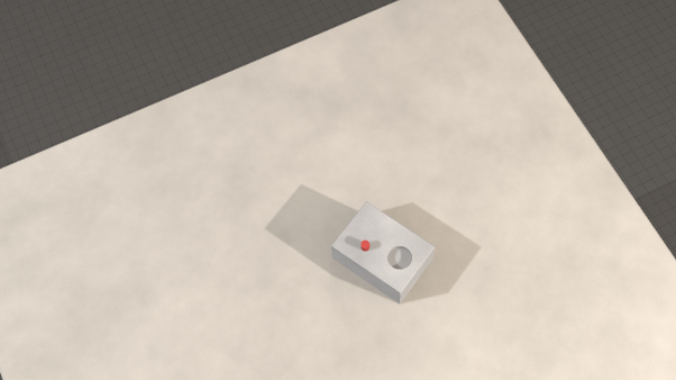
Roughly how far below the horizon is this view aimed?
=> about 65 degrees
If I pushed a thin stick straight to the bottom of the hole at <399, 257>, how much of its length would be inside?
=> about 5 millimetres
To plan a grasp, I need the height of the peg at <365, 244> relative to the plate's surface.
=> about 6 millimetres
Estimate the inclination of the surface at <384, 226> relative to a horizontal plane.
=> about 0 degrees
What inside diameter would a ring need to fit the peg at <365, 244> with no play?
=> about 7 millimetres
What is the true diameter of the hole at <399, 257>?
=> about 20 millimetres
